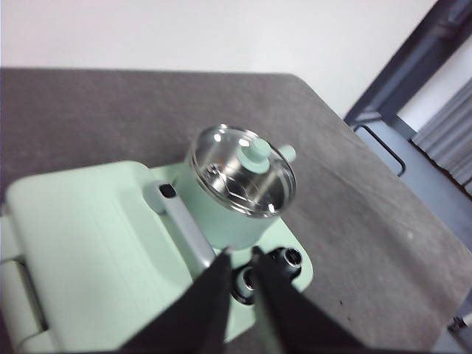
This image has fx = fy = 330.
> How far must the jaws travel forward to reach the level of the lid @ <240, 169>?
31.3 centimetres
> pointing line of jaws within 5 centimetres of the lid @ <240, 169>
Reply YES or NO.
NO
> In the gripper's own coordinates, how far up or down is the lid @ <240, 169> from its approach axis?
7.4 centimetres down
